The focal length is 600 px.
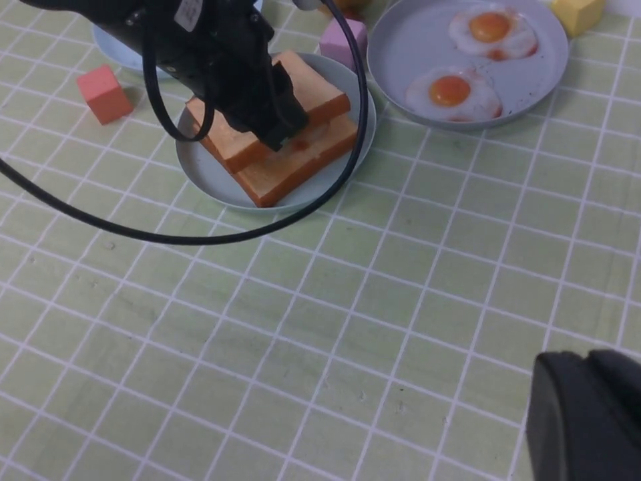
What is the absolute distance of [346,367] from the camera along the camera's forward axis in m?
0.454

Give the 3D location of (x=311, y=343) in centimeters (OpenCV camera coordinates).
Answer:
(-0.7, 8.0, 46.8)

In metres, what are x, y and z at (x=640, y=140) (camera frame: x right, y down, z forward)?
(0.276, -0.086, 0.520)

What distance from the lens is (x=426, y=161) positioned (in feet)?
1.775

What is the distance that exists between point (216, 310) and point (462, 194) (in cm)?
22.9

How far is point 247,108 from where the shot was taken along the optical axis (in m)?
0.455

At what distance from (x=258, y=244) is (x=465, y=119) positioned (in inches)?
8.58

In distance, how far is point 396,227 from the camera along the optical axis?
51.0cm

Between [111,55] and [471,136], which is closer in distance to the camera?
[471,136]

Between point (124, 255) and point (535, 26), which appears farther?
point (535, 26)

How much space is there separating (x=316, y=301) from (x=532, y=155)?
0.753 ft

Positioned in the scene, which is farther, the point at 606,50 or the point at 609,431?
the point at 606,50

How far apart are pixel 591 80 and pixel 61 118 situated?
523 millimetres

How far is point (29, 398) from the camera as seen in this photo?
0.478m

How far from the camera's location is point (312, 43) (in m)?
0.640

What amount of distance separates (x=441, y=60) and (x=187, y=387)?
0.387m

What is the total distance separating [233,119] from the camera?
464mm

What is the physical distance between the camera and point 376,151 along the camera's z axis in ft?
1.822

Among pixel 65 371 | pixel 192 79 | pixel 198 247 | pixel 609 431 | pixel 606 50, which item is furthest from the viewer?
pixel 606 50

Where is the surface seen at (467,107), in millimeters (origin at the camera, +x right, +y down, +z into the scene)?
(135, -122, 556)

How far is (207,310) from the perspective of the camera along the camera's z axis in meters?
0.496

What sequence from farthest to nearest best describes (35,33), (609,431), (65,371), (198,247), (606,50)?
(35,33)
(606,50)
(198,247)
(65,371)
(609,431)

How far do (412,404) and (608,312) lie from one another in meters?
0.162
